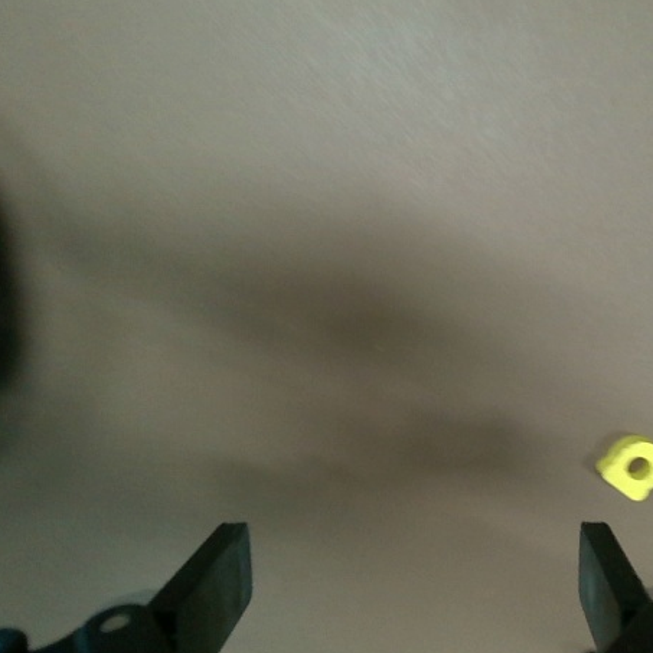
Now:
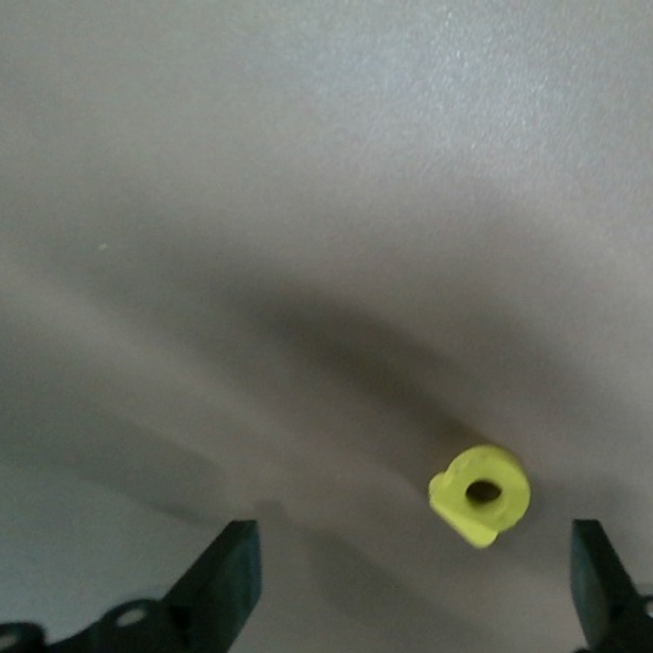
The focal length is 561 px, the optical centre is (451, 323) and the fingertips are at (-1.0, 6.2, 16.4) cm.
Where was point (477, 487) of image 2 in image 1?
[631, 463]
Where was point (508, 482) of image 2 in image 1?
[652, 457]
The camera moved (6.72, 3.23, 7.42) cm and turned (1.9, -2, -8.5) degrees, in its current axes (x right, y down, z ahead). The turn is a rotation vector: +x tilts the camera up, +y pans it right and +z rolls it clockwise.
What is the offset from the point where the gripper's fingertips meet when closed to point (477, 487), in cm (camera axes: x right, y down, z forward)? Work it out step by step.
Match in image 1: (631, 463)
Lens distortion: small
Corrected for the turn = (631, 463) rotated by (-1.9, 2, 8.5) degrees = (630, 512)
Disparity in x = 630 − 477 = 153 px
Pixels from centre = 630 − 451 = 179 px
Depth = (focal length × move right − pixels from centre × move ahead) / disparity = (561 × 6.72 − 179 × 7.42) / 153 = (3769.92 − 1328.18) / 153 = 2441.74 / 153 = 16.0 cm
Right of the camera = (x − centre x) × depth / focal length = (477 − 451) × 16.0 / 561 = 0.7 cm
Down from the camera = (y − centre y) × depth / focal length = (487 − 323) × 16.0 / 561 = 4.7 cm
Offset = (right, down, depth) − fingertips = (0.7, 4.7, 16.0) − (-1.0, 6.2, 16.4) = (1.7, -1.5, -0.4) cm
Between the fingers? maybe
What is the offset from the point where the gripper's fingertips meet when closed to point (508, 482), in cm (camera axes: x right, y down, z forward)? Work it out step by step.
Match in image 1: (652, 457)
Lens distortion: small
Corrected for the turn = (652, 457) rotated by (-1.9, 2, 8.5) degrees = (652, 509)
Disparity in x = 652 − 508 = 144 px
Pixels from centre = 652 − 451 = 201 px
Depth = (focal length × move right − pixels from centre × move ahead) / disparity = (561 × 6.72 − 201 × 7.42) / 144 = (3769.92 − 1491.42) / 144 = 2278.5 / 144 = 15.8 cm
Right of the camera = (x − centre x) × depth / focal length = (508 − 451) × 15.8 / 561 = 1.6 cm
Down from the camera = (y − centre y) × depth / focal length = (482 − 323) × 15.8 / 561 = 4.5 cm
Offset = (right, down, depth) − fingertips = (1.6, 4.5, 15.8) − (-1.0, 6.2, 16.4) = (2.6, -1.7, -0.6) cm
Between the fingers? maybe
